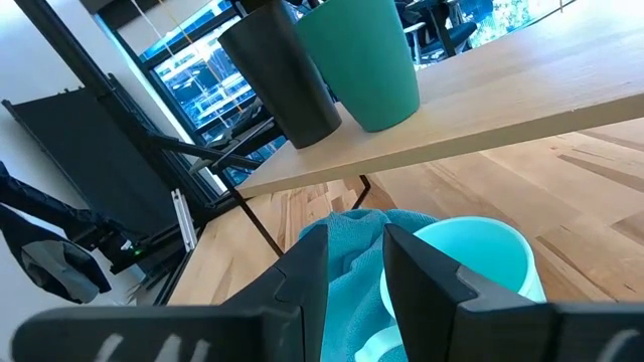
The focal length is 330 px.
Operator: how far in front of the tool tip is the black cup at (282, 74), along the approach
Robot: 226 millimetres
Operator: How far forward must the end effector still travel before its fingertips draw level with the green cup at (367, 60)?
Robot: 167 millimetres
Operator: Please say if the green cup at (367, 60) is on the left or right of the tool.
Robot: right
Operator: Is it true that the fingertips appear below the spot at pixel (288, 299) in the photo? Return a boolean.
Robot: false
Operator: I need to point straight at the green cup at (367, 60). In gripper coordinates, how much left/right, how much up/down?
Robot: right 19 millimetres / up 55 millimetres
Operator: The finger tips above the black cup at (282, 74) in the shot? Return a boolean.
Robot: false
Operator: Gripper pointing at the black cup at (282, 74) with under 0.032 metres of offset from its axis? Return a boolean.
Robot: false
